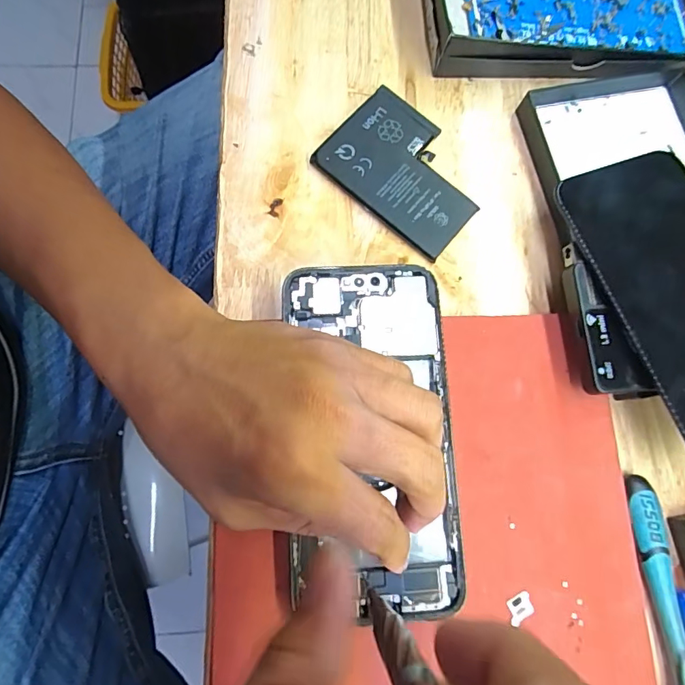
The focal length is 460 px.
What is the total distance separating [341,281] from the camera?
8.95 inches

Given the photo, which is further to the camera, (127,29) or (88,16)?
(88,16)

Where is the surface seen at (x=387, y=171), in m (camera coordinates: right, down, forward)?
(0.025, -0.095, 0.249)

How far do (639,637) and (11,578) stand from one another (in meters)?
0.403

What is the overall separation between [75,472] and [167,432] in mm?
270

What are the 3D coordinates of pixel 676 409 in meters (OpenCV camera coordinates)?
(0.148, 0.029, 0.208)

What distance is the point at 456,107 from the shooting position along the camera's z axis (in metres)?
0.267

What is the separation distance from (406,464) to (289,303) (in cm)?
9.9

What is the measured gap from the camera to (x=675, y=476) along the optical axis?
0.239 m

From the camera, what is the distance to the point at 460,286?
9.80 inches

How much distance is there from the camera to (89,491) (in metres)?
0.393

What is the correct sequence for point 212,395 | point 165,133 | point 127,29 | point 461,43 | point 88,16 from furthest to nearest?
point 88,16 > point 127,29 > point 165,133 > point 461,43 > point 212,395

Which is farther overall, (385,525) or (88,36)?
(88,36)

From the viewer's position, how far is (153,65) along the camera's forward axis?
0.831m

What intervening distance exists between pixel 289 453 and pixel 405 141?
190 millimetres

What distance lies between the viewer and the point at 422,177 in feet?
0.830

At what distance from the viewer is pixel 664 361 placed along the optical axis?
0.211 m

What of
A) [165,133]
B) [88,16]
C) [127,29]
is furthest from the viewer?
[88,16]

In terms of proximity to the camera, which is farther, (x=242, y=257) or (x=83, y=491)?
(x=83, y=491)

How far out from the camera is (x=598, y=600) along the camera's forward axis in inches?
8.61

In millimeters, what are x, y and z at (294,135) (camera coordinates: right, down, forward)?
(-28, -119, 256)

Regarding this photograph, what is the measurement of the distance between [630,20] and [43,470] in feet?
1.647

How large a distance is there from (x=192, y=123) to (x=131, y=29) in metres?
0.612
